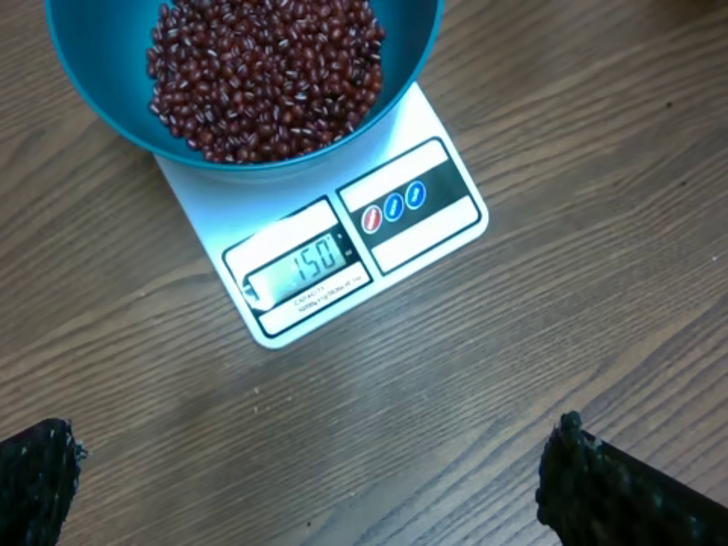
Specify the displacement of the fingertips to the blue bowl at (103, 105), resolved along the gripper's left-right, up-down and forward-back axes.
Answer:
left 8.8 cm, then up 4.5 cm, then forward 14.3 cm
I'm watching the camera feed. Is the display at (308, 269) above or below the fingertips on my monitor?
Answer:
above
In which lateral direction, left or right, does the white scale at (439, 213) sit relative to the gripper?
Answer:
right
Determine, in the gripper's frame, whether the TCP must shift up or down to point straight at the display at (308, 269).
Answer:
down
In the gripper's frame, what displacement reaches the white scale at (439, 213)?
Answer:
right 7.0 cm, then down 2.0 cm, then forward 19.7 cm
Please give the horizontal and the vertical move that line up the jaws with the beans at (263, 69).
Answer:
left 2.7 cm, then up 5.6 cm
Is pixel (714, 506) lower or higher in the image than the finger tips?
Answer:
lower
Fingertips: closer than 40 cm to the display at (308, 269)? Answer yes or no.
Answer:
yes
